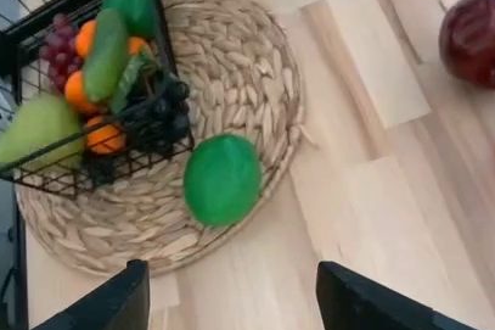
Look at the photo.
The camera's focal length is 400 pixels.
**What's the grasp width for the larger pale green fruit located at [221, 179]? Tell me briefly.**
7 cm, roughly.

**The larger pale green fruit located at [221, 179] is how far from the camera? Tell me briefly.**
Roughly 33 cm from the viewpoint.

